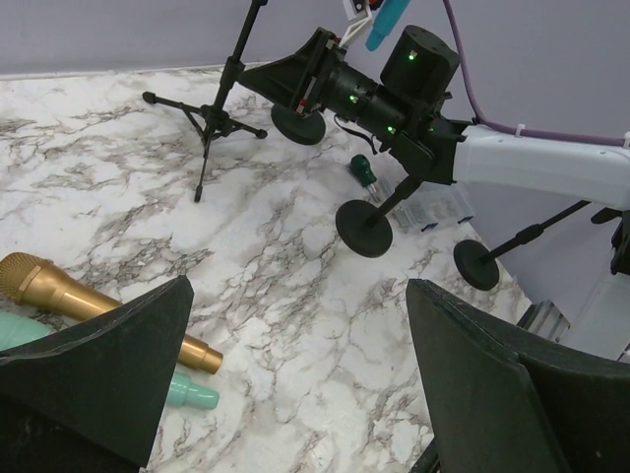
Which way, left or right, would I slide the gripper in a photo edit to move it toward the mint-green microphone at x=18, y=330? left
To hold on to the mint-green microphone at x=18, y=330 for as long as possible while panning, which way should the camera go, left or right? left
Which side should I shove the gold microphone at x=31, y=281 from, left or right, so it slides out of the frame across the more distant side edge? left
